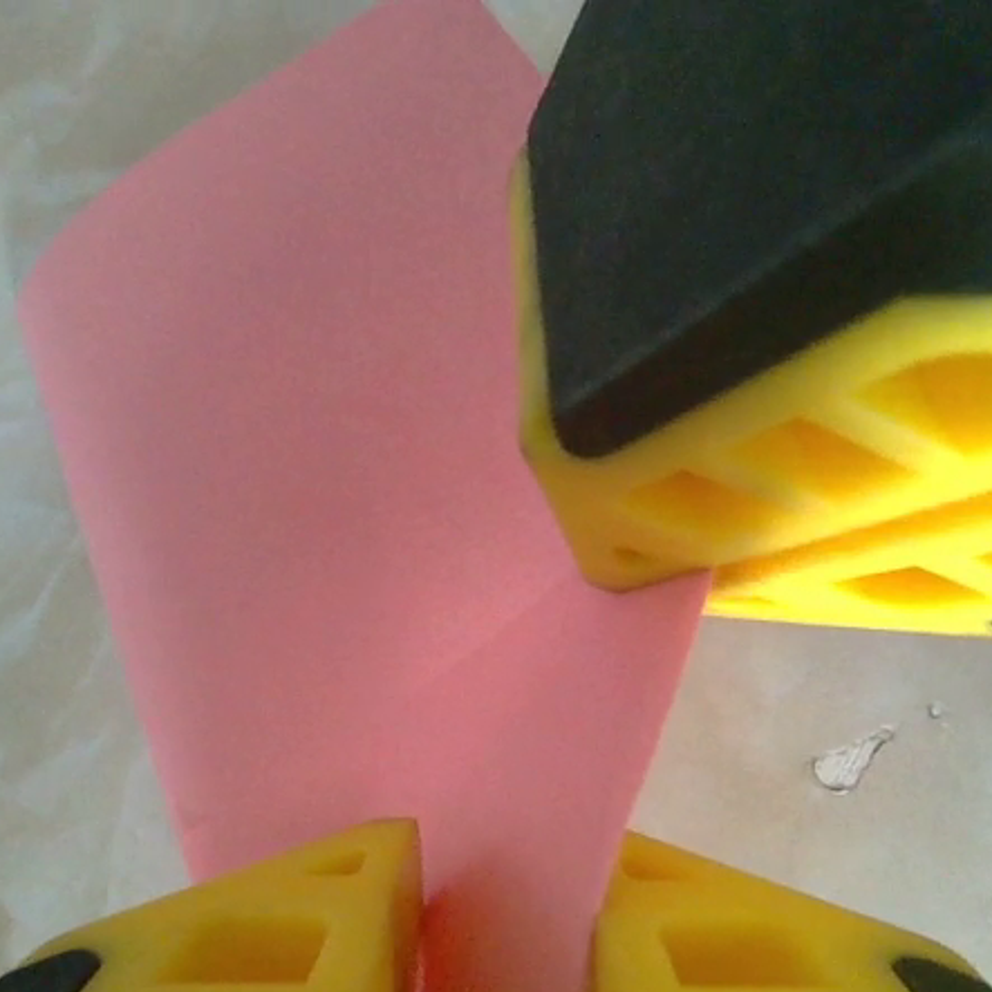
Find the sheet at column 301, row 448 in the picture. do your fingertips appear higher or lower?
lower

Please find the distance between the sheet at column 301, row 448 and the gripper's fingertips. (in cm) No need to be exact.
8

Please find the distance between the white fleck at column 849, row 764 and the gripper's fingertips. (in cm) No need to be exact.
6

